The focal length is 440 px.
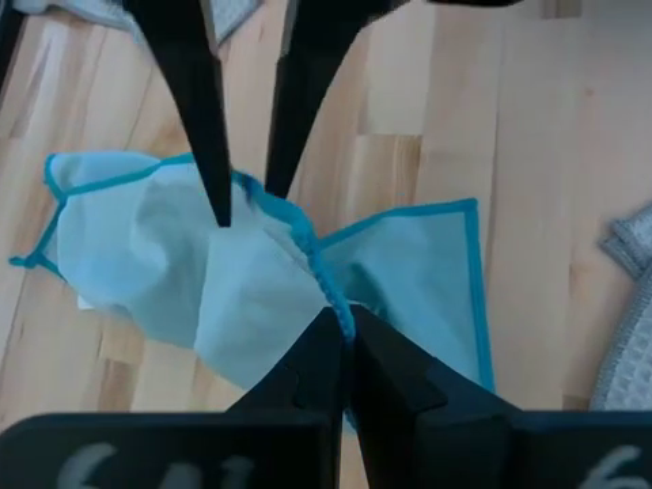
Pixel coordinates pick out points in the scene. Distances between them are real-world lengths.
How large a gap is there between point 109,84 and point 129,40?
0.147 feet

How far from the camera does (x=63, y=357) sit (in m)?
0.32

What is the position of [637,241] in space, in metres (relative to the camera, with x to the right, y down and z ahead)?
(0.164, -0.002, 0.240)

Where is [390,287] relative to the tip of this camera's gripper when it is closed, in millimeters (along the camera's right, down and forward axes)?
(35, 5, 157)

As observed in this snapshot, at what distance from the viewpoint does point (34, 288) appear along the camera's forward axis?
34.3 cm

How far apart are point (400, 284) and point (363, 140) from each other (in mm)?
102

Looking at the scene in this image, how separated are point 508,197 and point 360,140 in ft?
0.33

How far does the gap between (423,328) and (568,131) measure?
14.5 cm

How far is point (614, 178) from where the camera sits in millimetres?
255

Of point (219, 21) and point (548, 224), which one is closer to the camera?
point (548, 224)

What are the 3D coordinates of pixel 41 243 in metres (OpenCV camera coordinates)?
(-0.238, -0.001, 0.351)

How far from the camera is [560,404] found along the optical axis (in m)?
0.24

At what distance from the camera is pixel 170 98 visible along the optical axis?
0.35 metres

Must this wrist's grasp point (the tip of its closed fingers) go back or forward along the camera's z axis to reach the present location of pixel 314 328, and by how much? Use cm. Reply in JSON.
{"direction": "back", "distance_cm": 1.8}

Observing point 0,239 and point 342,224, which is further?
point 0,239

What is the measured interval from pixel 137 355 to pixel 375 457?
0.27 metres

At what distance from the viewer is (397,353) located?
78mm

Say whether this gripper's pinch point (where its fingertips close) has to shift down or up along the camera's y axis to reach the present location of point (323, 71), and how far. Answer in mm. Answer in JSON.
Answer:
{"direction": "up", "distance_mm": 68}

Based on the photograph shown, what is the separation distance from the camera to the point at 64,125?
1.234 feet

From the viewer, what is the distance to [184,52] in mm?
113

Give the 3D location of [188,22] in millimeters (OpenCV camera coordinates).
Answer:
(-35, -56, 108)

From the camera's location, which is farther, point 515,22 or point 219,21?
point 219,21

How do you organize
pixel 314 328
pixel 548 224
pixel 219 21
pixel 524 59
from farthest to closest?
pixel 219 21 > pixel 524 59 > pixel 548 224 > pixel 314 328

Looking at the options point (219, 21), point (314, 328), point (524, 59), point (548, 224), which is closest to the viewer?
point (314, 328)

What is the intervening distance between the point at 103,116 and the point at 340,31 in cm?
32.3

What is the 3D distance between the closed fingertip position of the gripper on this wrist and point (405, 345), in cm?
3.0

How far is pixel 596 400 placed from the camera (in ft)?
0.74
